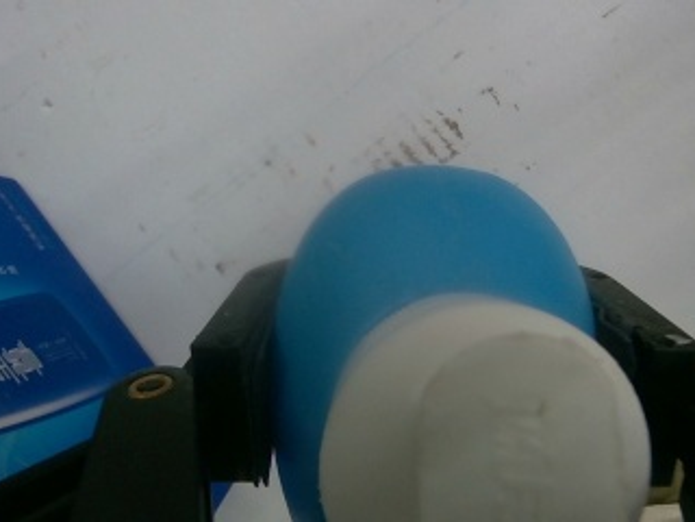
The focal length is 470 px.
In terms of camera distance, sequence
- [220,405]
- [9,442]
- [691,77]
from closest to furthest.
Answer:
1. [220,405]
2. [9,442]
3. [691,77]

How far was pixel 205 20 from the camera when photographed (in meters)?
0.314

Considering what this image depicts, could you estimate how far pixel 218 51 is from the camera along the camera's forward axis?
0.315 meters

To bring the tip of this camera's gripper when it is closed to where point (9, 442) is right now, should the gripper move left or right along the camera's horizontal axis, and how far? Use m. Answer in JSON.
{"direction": "left", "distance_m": 0.150}

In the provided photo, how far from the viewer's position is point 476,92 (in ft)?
1.011

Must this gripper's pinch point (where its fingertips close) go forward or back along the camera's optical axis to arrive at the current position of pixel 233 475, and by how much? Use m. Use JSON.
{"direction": "back", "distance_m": 0.034}

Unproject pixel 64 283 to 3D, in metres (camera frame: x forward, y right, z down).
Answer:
(0.292, -0.169, 0.014)

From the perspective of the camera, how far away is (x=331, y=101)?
313 mm

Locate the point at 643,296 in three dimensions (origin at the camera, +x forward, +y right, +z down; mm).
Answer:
(309, 203, 24)

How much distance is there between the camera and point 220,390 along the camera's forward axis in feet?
0.248

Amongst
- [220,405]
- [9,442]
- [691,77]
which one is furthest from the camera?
[691,77]

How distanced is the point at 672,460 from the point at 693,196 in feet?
1.002

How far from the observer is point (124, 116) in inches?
12.54

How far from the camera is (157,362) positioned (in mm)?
323

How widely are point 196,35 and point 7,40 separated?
0.123 metres

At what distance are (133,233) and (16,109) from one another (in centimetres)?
11.1

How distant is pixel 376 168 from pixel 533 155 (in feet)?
0.345

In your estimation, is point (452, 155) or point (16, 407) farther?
point (452, 155)

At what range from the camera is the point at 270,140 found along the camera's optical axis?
0.315 metres

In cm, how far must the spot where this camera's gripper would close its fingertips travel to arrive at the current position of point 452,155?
21.9

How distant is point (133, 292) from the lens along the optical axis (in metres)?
0.322

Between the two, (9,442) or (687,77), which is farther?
(687,77)

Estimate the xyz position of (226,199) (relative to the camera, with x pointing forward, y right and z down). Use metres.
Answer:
(0.318, -0.079, -0.041)

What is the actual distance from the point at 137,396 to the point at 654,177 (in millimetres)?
344

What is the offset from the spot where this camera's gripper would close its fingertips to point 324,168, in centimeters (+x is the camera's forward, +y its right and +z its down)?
(20.2, -3.1, -6.9)

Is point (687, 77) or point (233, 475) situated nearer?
point (233, 475)

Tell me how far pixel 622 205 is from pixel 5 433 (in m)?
0.357
